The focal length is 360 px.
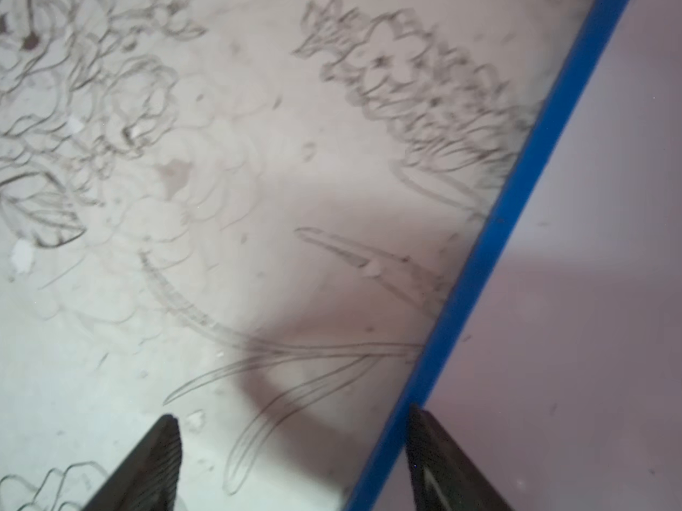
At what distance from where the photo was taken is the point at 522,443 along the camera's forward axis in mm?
106

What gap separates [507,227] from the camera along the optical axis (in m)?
0.101

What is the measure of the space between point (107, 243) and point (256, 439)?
0.263ft

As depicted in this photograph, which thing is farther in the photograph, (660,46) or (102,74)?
(102,74)

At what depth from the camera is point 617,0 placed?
0.304ft

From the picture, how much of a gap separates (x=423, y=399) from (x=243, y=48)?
0.110 meters

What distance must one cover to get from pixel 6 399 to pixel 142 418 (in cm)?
6.4

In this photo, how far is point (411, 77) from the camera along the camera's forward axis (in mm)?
100

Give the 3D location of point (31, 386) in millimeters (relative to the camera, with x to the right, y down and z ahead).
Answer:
(-120, 48, 129)

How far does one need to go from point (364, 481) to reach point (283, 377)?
3.6cm

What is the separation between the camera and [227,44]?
0.106 metres

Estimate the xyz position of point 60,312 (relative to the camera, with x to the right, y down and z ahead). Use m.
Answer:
(-0.105, 0.020, 0.124)

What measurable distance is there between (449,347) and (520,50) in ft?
0.244

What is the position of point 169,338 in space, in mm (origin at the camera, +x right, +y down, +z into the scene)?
(-59, 26, 118)

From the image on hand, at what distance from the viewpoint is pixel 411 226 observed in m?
0.104

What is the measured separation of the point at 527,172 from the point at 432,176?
23mm

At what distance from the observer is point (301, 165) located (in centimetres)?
10.7

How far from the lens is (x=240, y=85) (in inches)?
4.21

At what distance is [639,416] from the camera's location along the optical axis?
0.333 feet

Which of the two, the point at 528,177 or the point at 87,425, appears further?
the point at 87,425
